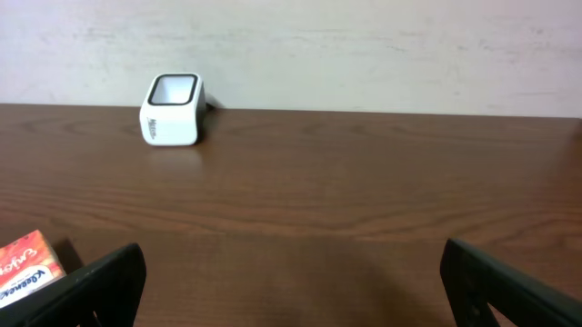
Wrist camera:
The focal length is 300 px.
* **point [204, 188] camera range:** 39cm
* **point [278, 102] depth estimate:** 61cm
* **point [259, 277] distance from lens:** 27cm
